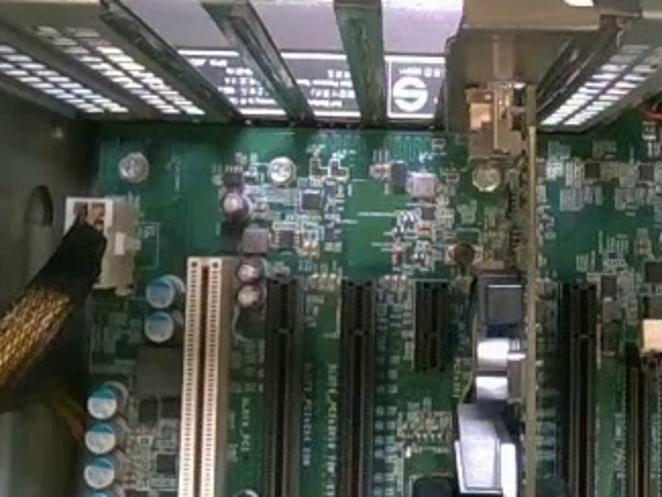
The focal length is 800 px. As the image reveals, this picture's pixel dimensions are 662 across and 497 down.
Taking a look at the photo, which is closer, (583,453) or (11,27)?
(11,27)

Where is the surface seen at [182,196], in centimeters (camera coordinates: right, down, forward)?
(-4.2, -1.5, 23.5)

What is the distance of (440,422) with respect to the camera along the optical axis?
0.23 m

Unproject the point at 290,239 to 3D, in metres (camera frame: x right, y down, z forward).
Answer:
(-0.011, -0.003, 0.231)

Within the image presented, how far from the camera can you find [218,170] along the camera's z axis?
0.770ft

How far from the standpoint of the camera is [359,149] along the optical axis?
0.762 feet

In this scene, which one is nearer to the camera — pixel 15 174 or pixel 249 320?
pixel 15 174

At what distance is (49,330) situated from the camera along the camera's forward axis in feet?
0.55

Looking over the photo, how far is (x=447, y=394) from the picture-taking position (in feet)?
0.75

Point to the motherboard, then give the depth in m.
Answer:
(367, 204), 0.231 m

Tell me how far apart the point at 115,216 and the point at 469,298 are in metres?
0.10

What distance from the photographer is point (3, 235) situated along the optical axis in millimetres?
201

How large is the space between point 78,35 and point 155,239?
0.10 m

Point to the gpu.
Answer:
(498,390)

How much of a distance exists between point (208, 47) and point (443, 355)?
0.11 metres

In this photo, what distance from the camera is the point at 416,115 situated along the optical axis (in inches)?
8.55

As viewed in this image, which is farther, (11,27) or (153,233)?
(153,233)

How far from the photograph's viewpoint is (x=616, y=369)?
22.3cm

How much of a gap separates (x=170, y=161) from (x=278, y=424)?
0.264ft
